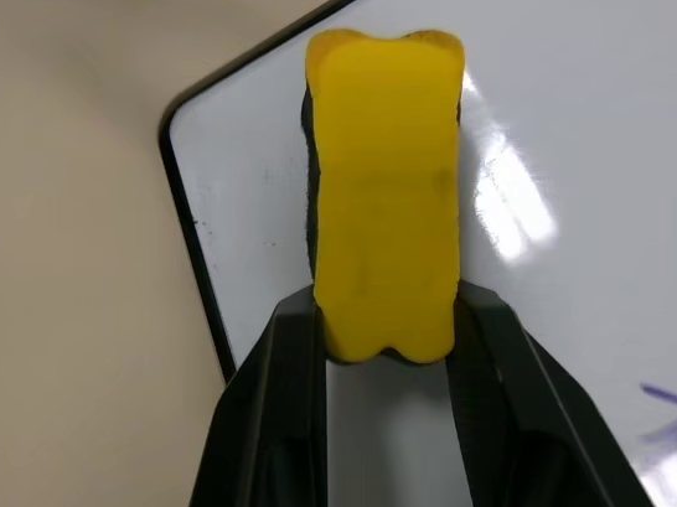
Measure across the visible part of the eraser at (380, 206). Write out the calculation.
Actual span ≈ 5.9 cm
Edge pixels: (377, 354), (385, 38)
Apparent span = sqrt((385 - 377)^2 + (354 - 38)^2) = 316 px
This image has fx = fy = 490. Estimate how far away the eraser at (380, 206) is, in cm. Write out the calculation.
Distance = focal length * actual span / apparent span = 490 * 5.9 / 316 = 9.1 cm
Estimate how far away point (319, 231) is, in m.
0.090
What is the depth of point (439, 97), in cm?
9.1
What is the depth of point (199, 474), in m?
0.060
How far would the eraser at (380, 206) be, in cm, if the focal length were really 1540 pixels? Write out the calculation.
Distance = focal length * actual span / apparent span = 1540 * 5.9 / 316 = 28.8 cm
